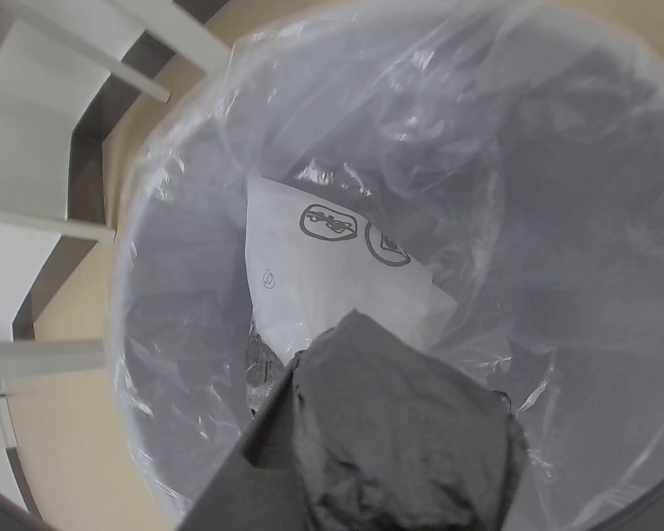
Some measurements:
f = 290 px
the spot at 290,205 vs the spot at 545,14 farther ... The spot at 290,205
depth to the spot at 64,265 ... 24 inches
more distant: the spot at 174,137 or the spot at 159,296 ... The spot at 159,296
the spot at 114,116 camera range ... 22 inches
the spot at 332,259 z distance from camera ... 5 inches
